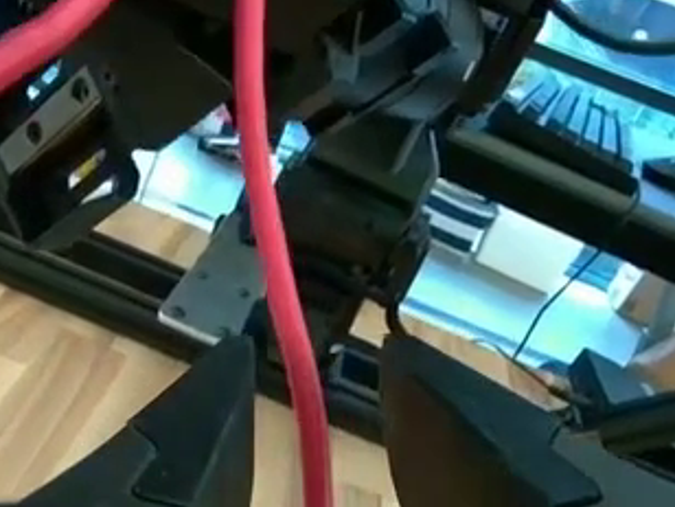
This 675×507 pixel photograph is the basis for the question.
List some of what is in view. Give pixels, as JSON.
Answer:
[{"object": "red wire", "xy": [312, 440]}]

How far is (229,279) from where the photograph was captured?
0.479m

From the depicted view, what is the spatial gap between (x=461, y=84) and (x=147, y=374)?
24.8 cm

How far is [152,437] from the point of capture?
0.224ft

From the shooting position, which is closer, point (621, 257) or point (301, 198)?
point (301, 198)

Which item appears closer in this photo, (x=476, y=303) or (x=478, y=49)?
(x=478, y=49)

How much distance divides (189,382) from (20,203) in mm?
122

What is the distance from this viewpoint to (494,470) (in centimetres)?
6.8

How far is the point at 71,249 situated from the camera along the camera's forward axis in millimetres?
449

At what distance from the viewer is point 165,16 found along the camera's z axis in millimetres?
126

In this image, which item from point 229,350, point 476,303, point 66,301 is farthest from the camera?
point 476,303

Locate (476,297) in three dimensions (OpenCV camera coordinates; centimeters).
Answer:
(50.8, 16.4, 276.2)

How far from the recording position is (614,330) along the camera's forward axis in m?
2.930

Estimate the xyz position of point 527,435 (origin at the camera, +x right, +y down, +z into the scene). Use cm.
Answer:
(1.8, 1.8, 7.4)

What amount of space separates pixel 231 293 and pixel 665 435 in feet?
0.863

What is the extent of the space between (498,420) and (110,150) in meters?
0.134

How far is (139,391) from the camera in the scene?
38.4cm

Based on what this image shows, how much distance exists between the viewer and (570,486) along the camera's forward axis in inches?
2.53
